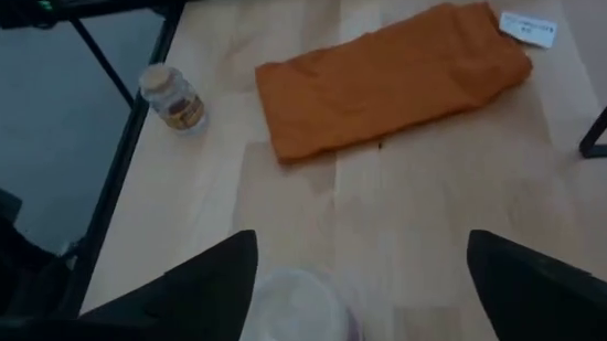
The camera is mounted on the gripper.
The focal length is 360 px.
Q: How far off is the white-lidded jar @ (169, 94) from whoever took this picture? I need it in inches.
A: around 12.5 inches
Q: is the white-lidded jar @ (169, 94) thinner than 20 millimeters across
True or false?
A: false
